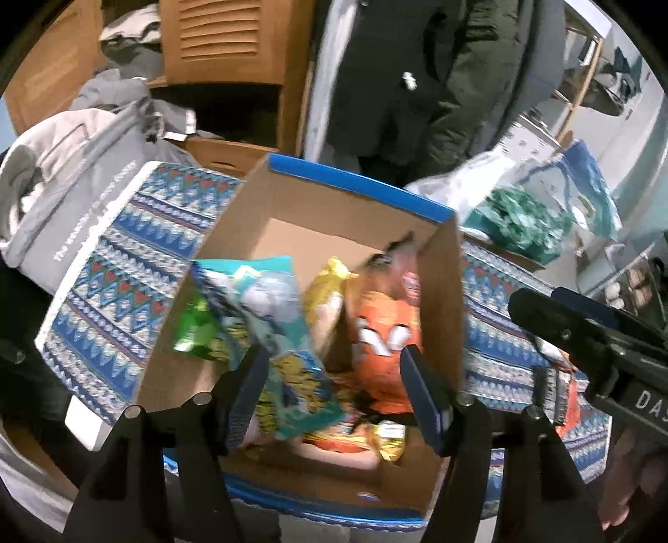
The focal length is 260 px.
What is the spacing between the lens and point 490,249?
0.50 meters

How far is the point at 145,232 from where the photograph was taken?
31.1 centimetres

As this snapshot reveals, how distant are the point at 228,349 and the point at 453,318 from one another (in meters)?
0.19

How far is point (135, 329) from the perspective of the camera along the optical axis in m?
0.25

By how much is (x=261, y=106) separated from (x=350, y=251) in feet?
2.08

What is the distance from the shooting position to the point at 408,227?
298 millimetres

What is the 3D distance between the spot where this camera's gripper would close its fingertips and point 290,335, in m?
0.08

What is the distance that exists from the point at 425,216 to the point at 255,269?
0.637 feet

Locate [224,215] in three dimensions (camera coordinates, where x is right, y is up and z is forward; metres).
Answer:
(-0.098, 0.060, 0.213)

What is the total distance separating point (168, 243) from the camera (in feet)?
1.03

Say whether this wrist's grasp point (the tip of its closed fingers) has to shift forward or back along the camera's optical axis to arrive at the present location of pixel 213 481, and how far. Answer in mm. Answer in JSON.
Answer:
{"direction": "back", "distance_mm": 89}

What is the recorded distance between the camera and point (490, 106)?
0.33 meters

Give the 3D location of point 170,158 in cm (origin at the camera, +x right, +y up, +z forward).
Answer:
(-49.4, 37.2, 59.9)

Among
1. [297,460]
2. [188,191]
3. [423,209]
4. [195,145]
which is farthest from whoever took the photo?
[195,145]

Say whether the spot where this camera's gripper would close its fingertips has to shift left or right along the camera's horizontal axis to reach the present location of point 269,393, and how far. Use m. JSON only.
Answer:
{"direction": "left", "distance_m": 0.044}

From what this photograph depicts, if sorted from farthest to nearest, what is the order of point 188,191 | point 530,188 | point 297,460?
point 530,188
point 188,191
point 297,460

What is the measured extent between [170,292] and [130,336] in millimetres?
84

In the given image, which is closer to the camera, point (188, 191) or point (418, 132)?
point (188, 191)

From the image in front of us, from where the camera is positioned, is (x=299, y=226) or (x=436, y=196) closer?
(x=299, y=226)

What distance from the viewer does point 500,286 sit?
0.35 meters

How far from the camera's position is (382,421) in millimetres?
206

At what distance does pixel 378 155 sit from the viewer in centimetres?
54.3

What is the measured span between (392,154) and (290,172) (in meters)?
0.33

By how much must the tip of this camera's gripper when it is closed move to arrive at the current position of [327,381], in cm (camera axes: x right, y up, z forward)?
(-0.4, -4.7, 6.9)

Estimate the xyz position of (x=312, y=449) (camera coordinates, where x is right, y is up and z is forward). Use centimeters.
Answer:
(-2.1, -17.3, 22.3)

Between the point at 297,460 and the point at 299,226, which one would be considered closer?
the point at 297,460
